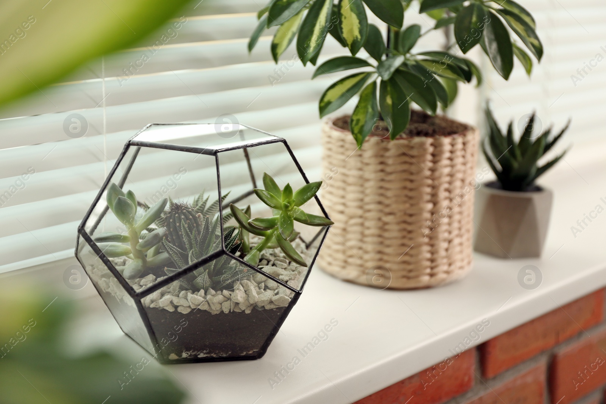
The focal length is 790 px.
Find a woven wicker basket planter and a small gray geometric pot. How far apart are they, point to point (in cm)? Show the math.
Woven wicker basket planter: at (399, 208), depth ≈ 80.0 cm
Small gray geometric pot: at (511, 221), depth ≈ 91.2 cm
Difference across the image ≈ 14.4 cm
Depth difference = 91.2 − 80.0 = 11.2 cm
Straight-line distance = √(difference across the image² + depth difference²) = √(14.4² + 11.2²) = 18.2 cm
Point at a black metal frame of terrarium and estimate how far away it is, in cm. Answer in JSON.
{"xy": [182, 272], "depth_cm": 62.9}
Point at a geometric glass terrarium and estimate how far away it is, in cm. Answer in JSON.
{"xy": [203, 240], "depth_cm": 63.8}
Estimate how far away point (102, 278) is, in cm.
68.4
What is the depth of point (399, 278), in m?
0.828
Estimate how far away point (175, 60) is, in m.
0.839
